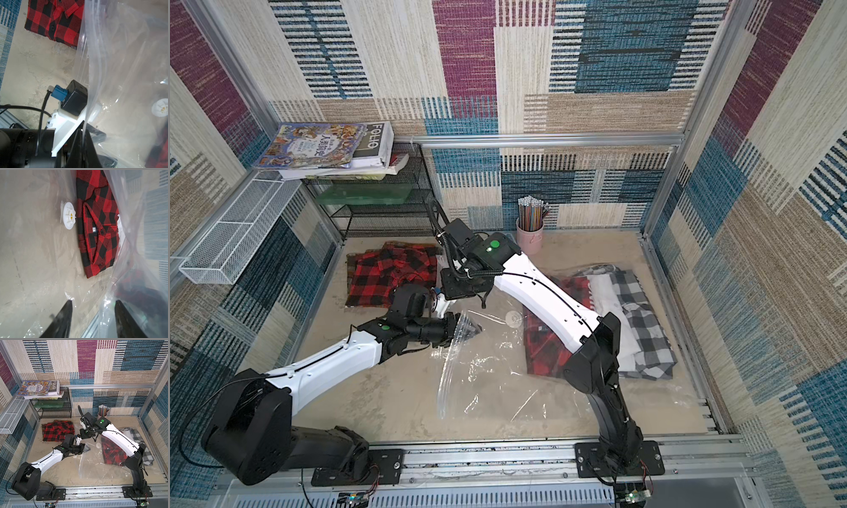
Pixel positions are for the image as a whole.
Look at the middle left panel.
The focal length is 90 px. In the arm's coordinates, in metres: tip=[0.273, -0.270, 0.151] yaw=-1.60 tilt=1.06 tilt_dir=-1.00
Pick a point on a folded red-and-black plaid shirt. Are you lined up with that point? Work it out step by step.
Folded red-and-black plaid shirt: at (95, 228)
Going straight down, the gripper lands at: (35, 283)
Gap right in the picture ≈ 0.150 m
Gap up in the picture ≈ 0.125 m
Picture right, in the arm's axes = (cos(yaw), sin(yaw)) = (cos(-1.60), sin(-1.60)) = (-0.029, -1.000)
Picture up, in the arm's axes = (-sin(yaw), cos(yaw)) = (1.000, -0.029)
Move = gap right × picture right + gap up × picture up = 0.150 × (-0.029, -1.000) + 0.125 × (1.000, -0.029) = (0.121, -0.154) m
Goal = tip + move = (0.273, -0.270) + (0.121, -0.154) = (0.394, -0.424) m
Distance to move = √(0.121² + (-0.154)²) = 0.196 m
Lined up (within 0.02 m)? 0.196 ≥ 0.02, so no
